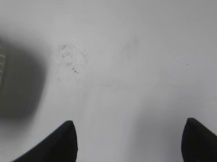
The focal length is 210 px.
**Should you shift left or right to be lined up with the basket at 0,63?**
Left, no doubt.

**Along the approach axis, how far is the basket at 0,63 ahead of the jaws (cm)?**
23.6 centimeters ahead.

